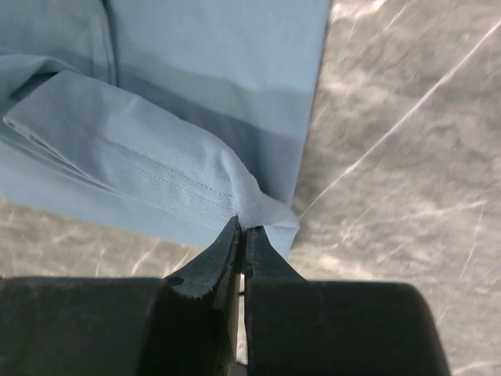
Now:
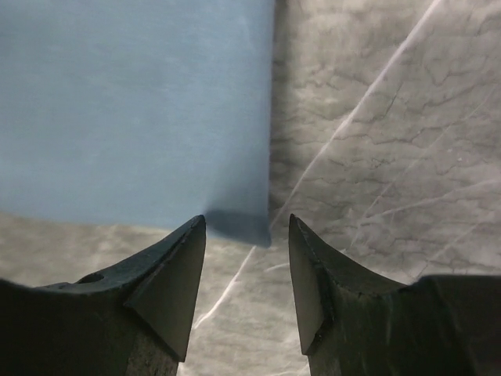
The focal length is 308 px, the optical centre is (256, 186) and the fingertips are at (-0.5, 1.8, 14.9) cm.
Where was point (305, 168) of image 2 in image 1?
[320, 193]
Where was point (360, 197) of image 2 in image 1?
[351, 213]
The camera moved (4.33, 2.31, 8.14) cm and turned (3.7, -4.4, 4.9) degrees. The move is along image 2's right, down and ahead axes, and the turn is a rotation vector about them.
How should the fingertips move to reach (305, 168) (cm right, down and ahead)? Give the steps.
Match in image 1: (320, 193)
Lens distortion: small
Without the rotation = (320, 193) rotated by (-3.7, 4.4, -4.9) degrees = (347, 207)
Shift in x = 347 - 305 = 42 px
Pixels from centre = 347 - 256 = 91 px
Depth = (focal length * move right - pixels from centre * move ahead) / shift = (308 * 4.33 - 91 * 8.14) / 42 = (1333.64 - 740.74) / 42 = 592.9 / 42 = 14.1 cm
Right of the camera = (x - centre x) * depth / focal length = (305 - 256) * 14.1 / 308 = 2.2 cm
Down from the camera = (y - centre y) * depth / focal length = (168 - 186) * 14.1 / 308 = -0.8 cm
From the fingertips = (right, down, depth) - fingertips = (2.2, -0.8, 14.1) - (-0.5, 1.8, 14.9) = (2.7, -2.6, -0.8) cm
Between the fingers? no
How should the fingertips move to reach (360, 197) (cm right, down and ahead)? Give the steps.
Match in image 1: (351, 213)
Lens distortion: small
Without the rotation = (351, 213) rotated by (-3.7, 4.4, -4.9) degrees = (381, 225)
Shift in y = 225 - 197 = 28 px
Pixels from centre = 225 - 186 = 39 px
Depth = (focal length * move down - pixels from centre * move ahead) / shift = (308 * 2.31 - 39 * 8.14) / 28 = (711.48 - 317.46) / 28 = 394.02 / 28 = 14.1 cm
Right of the camera = (x - centre x) * depth / focal length = (360 - 256) * 14.1 / 308 = 4.8 cm
Down from the camera = (y - centre y) * depth / focal length = (197 - 186) * 14.1 / 308 = 0.5 cm
From the fingertips = (right, down, depth) - fingertips = (4.8, 0.5, 14.1) - (-0.5, 1.8, 14.9) = (5.3, -1.3, -0.8) cm
Between the fingers? no
